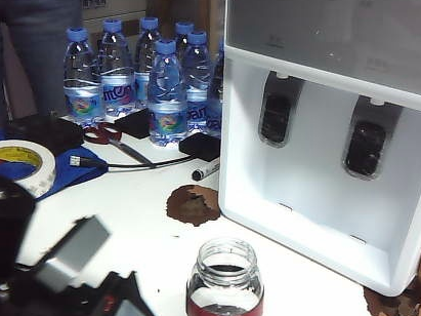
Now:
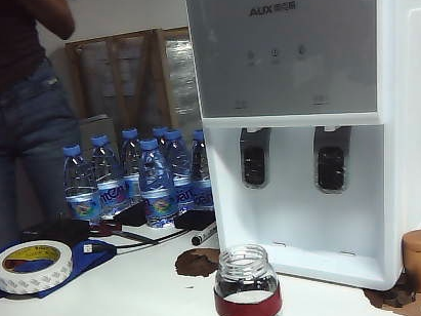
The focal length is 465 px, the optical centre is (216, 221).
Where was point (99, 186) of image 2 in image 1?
[104, 80]
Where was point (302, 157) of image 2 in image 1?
[335, 121]
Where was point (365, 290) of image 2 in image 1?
[365, 289]
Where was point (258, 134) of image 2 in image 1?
[289, 83]
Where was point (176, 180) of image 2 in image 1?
[191, 93]
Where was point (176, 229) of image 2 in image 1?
[180, 153]
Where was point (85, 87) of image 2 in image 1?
out of view
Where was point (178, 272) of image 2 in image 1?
[168, 212]
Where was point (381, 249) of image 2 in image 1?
[397, 252]
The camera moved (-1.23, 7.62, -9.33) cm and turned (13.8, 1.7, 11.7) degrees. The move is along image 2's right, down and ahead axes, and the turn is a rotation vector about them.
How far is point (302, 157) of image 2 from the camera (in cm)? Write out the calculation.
In image 1: (335, 121)
Lens distortion: small
Without the rotation = (335, 121) rotated by (-13.8, -1.7, -11.7) degrees = (307, 214)
Shift in y = 214 - 157 = 57 px
Pixels from centre = 214 - 221 = -7 px
Depth = (focal length * move down - pixels from centre * move ahead) / shift = (465 * 7.62 - (-7) * (-9.33)) / 57 = (3543.3 - 65.31) / 57 = 3477.99 / 57 = 61.0 cm
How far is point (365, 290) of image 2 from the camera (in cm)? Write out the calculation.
In image 1: (365, 289)
Lens distortion: small
Without the rotation = (365, 289) rotated by (-13.8, -1.7, -11.7) degrees = (381, 375)
Shift in y = 375 - 290 = 85 px
Pixels from centre = 375 - 221 = 154 px
Depth = (focal length * move down - pixels from centre * move ahead) / shift = (465 * 7.62 - 154 * (-9.33)) / 85 = (3543.3 - (-1436.82)) / 85 = 4980.12 / 85 = 58.6 cm
